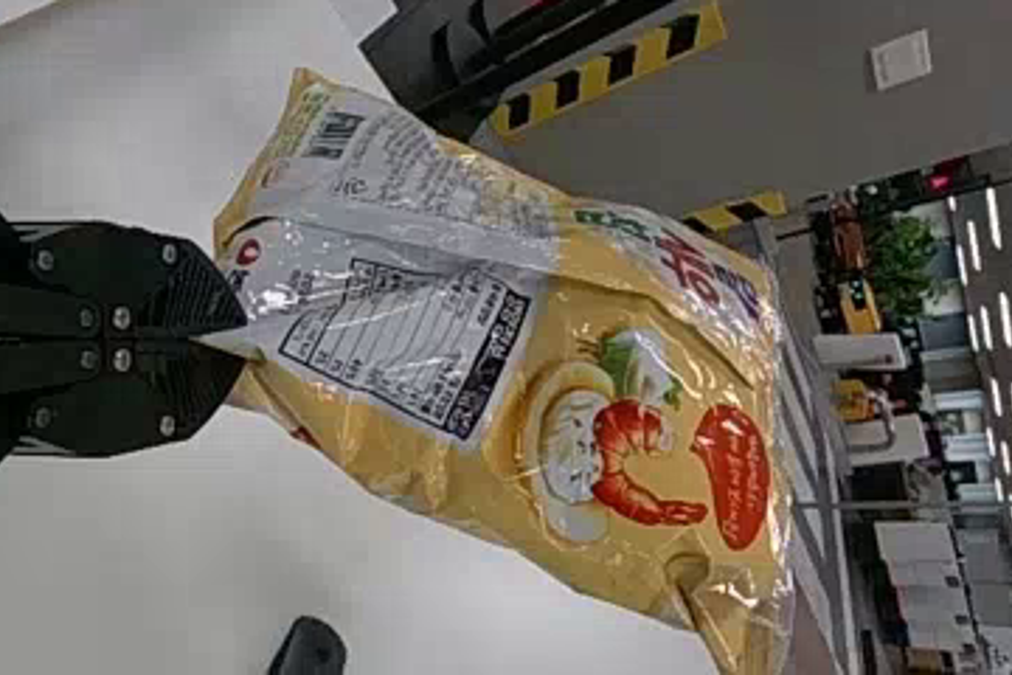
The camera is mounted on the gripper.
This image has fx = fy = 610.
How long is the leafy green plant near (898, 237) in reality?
1.43m

